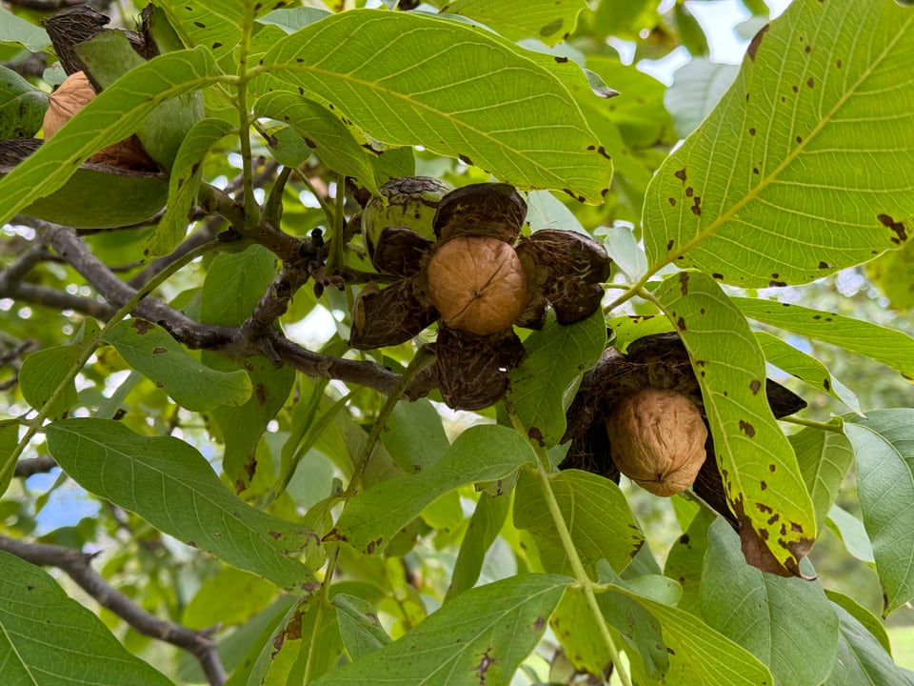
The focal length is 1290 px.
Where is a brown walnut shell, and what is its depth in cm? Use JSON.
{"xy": [75, 103], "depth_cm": 44.2}
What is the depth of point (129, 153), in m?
0.44
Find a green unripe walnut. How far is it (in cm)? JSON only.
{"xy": [403, 208], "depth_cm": 45.5}
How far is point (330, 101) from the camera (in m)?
0.42
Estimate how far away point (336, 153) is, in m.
0.42
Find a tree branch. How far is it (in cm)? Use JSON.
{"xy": [215, 332], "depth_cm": 54.6}
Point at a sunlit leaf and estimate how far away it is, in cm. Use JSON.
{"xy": [451, 98], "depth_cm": 39.6}
